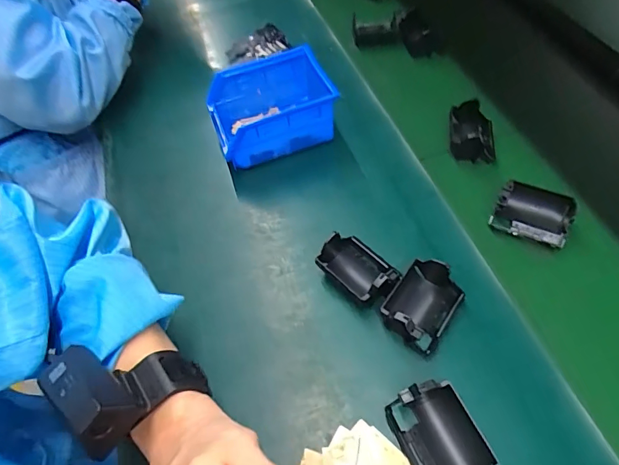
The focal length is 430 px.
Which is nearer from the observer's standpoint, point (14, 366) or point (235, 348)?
point (14, 366)

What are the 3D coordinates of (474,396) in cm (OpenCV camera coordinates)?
(13.3, 13.2, 34.8)

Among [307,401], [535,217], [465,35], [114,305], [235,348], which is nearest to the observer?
[114,305]

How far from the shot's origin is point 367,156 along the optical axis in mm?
504

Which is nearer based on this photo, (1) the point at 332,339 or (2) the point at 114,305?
(2) the point at 114,305

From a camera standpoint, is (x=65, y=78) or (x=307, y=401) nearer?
(x=307, y=401)

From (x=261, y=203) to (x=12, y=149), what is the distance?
398mm

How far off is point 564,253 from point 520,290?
0.183 ft

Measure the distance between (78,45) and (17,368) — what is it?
0.438 meters

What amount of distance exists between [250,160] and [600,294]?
38.7 cm

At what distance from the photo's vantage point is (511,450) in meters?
0.325

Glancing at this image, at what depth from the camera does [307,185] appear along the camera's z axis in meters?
0.496

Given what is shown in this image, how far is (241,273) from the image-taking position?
437 mm

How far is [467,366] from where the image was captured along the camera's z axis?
1.181 feet

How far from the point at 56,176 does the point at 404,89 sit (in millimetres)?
544

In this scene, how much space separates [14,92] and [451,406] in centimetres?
57.6

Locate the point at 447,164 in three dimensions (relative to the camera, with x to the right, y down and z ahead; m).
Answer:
(0.164, -0.081, 0.514)

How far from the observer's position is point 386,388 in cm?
35.3

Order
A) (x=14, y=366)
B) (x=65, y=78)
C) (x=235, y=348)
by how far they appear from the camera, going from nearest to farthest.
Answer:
(x=14, y=366) → (x=235, y=348) → (x=65, y=78)

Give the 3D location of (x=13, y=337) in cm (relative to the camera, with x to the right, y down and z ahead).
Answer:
(-18.5, 6.5, 27.0)

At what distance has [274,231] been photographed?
46.2 centimetres

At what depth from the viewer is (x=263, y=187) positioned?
1.669 ft

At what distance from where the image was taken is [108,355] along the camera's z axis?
0.914 ft
